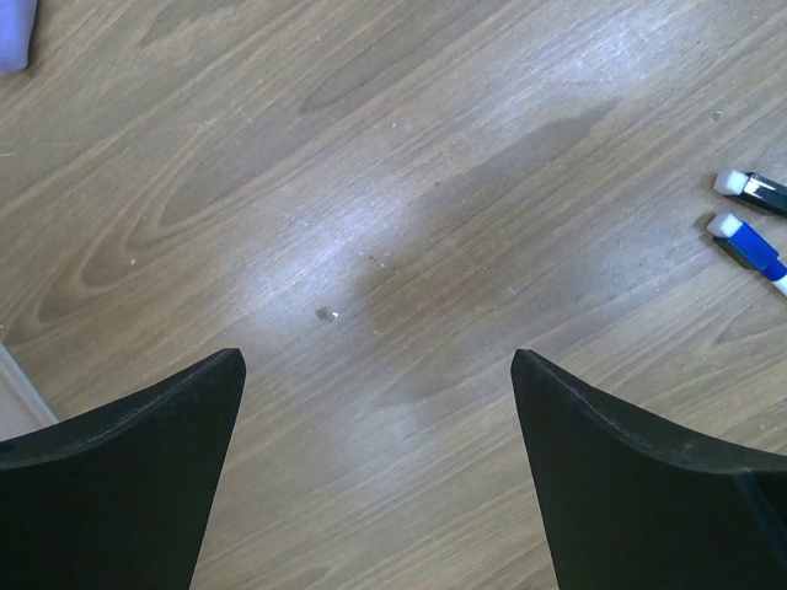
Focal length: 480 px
<question>Determine the left-right offset of the blue-capped marker from the fingertips. Use cm.</question>
<answer>Right 16.1 cm.</answer>
<question>Along the line the hand is pointing, how far ahead of the fingertips does the blue-capped marker lie, in cm?</question>
<answer>8.7 cm.</answer>
